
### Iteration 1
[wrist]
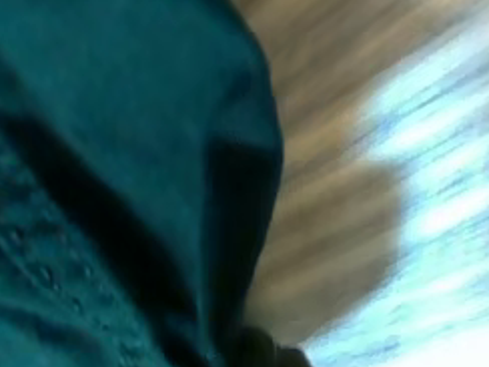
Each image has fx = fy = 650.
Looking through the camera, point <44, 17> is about 9.6cm away.
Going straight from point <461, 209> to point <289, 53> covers 3.9cm.
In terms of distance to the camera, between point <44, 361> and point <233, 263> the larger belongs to point <44, 361>.
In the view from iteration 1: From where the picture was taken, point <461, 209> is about 10.5cm away.
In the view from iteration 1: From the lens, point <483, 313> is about 12.2cm away.

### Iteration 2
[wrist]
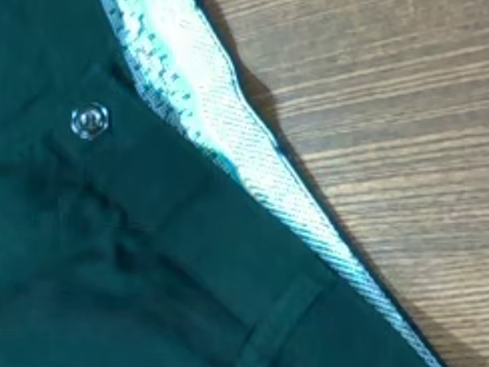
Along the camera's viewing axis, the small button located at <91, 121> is 28.1cm out.
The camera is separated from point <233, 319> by 25.2cm.
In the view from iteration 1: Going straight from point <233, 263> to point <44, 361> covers 5.6cm.
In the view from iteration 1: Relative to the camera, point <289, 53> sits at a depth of 9.2cm.
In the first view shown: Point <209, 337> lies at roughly 12.5cm from the camera.
